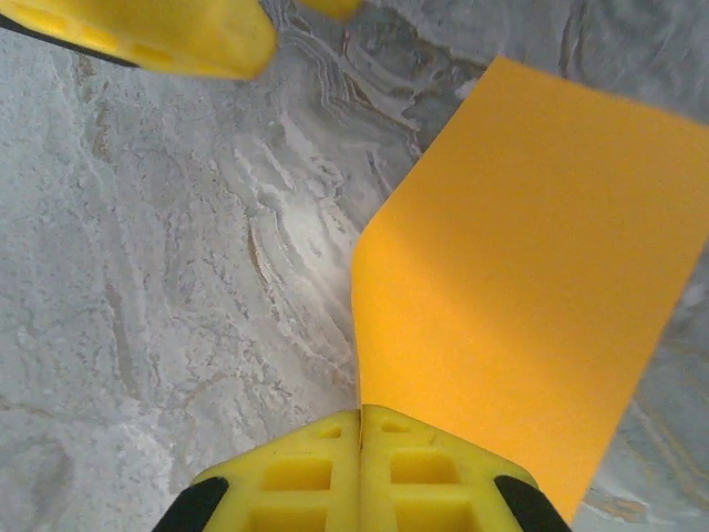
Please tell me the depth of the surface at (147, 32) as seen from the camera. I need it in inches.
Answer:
4.1 inches.
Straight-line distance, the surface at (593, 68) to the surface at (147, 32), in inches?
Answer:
6.5 inches.
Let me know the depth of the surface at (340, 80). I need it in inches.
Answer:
7.4 inches.
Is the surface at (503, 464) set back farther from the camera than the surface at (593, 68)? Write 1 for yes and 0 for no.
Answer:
0
